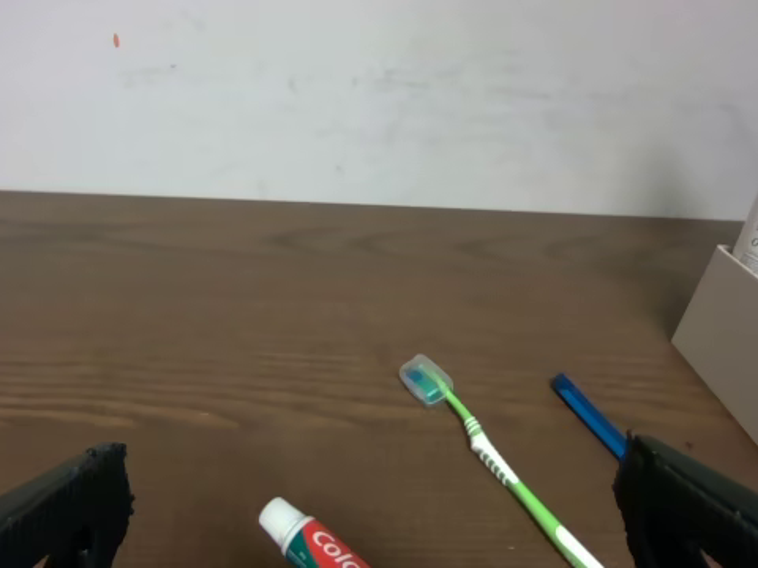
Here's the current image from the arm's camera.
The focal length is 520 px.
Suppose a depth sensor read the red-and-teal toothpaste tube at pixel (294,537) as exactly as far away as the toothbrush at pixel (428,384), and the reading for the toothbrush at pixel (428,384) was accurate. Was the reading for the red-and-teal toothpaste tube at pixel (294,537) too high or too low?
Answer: too high
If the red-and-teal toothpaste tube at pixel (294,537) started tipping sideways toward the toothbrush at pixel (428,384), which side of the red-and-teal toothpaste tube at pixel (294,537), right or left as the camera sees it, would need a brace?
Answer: right
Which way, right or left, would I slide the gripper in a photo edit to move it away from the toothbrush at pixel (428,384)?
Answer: left
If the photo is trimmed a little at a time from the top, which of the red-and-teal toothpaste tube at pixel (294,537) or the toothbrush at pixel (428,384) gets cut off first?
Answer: the toothbrush
